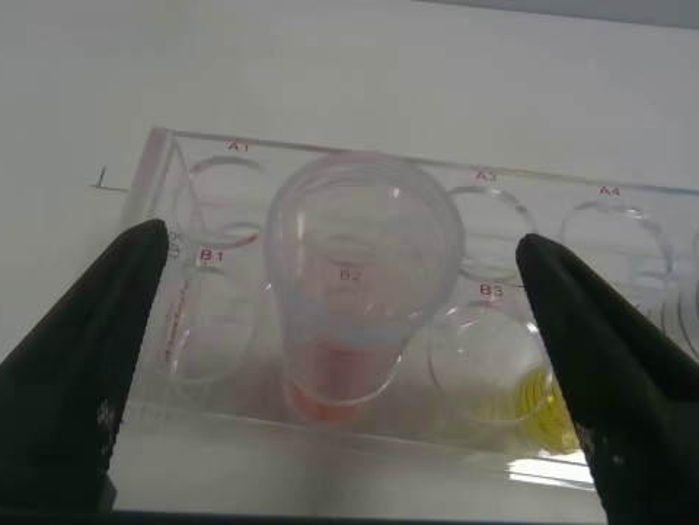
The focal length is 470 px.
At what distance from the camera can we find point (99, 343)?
0.262 ft

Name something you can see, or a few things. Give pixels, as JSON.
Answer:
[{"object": "clear tube rack", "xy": [204, 232]}]

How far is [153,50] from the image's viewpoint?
25.2 centimetres

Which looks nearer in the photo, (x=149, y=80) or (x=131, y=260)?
(x=131, y=260)

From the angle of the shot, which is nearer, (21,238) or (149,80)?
(21,238)

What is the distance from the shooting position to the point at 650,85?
0.272m

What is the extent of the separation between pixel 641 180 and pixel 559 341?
0.175 m

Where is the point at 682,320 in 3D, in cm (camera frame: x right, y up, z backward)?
(9.3, -1.6, -14.1)

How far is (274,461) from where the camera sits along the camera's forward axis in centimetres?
16.4

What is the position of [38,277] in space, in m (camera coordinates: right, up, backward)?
(-0.130, -0.006, -0.185)

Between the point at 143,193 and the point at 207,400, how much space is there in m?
0.101

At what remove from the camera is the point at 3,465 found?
0.192 ft

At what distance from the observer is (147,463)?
0.159 metres

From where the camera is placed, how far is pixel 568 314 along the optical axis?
101mm

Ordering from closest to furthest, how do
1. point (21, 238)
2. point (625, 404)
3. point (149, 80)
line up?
point (625, 404) → point (21, 238) → point (149, 80)

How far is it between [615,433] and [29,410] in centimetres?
9.7

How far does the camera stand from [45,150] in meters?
0.215
